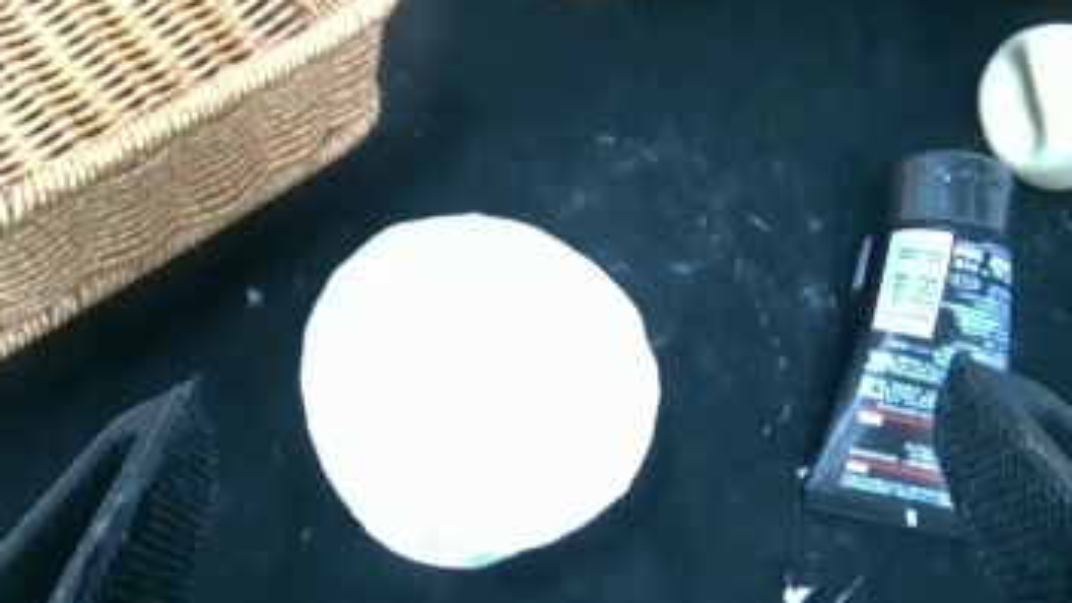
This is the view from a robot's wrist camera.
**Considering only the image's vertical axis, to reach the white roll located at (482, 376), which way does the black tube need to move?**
down

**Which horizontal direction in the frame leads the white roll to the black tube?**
right

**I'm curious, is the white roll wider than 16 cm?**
No

